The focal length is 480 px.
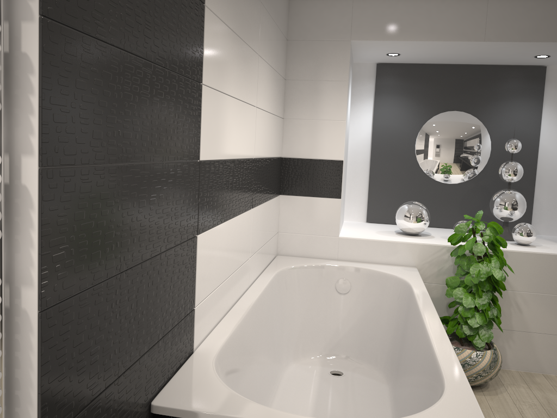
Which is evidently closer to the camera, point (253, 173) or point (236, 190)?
point (236, 190)

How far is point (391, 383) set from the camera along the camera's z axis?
2.95 m

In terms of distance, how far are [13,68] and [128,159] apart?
0.39 metres

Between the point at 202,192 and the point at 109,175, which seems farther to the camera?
the point at 202,192

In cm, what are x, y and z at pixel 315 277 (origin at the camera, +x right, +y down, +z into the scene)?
(26, 59, 337)

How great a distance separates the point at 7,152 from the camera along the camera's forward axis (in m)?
0.92

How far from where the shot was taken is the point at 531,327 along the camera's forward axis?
333cm

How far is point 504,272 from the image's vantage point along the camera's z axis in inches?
131

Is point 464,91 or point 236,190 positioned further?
point 464,91

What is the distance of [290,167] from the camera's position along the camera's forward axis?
354 cm

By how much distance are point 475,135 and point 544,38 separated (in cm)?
102

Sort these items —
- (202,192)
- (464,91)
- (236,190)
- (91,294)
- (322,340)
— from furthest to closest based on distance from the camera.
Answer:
(464,91)
(322,340)
(236,190)
(202,192)
(91,294)

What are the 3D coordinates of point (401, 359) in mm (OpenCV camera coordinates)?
(716, 965, 2800)

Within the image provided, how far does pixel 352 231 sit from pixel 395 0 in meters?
1.71

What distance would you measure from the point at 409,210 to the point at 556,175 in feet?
4.58

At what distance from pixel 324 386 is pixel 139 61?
7.71 feet

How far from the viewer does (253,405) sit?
1481 millimetres

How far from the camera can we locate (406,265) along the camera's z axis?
3448 millimetres

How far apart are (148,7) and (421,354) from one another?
1850 millimetres

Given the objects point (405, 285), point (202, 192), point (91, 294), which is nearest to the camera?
point (91, 294)

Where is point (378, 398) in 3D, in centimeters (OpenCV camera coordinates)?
(59, 120, 283)

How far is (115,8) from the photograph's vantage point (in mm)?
1136

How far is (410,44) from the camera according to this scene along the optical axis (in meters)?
3.43
